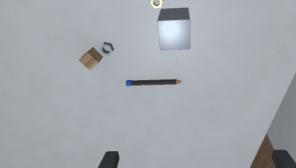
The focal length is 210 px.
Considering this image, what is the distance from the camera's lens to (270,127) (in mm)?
922

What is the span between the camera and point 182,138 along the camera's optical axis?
1.530 ft

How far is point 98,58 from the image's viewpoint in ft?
1.196

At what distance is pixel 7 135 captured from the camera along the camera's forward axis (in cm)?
52.9

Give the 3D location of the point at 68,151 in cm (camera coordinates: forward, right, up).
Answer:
(53.6, -18.9, -16.3)

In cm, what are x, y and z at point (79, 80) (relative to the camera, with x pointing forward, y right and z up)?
(41.3, -12.7, 0.7)

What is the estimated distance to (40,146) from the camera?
21.20 inches

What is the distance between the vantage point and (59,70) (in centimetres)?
40.6

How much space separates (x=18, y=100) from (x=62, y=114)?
3.48 inches

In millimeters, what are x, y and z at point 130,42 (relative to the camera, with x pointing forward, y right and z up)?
(355, -28, 70)

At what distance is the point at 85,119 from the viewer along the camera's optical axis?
1.540 ft

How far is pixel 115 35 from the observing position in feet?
1.154

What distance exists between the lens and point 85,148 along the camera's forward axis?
52.5 centimetres
